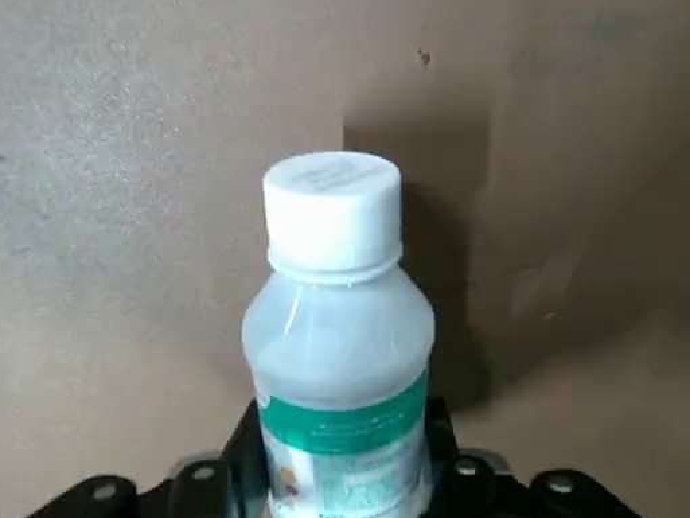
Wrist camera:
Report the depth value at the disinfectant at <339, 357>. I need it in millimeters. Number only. 108
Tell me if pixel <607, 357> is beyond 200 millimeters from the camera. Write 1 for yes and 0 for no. 0
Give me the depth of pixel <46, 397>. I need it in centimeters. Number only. 18.9
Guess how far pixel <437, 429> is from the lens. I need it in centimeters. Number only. 12.7
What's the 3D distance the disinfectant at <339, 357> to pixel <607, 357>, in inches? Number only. 3.5
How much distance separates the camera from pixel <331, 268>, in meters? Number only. 0.105
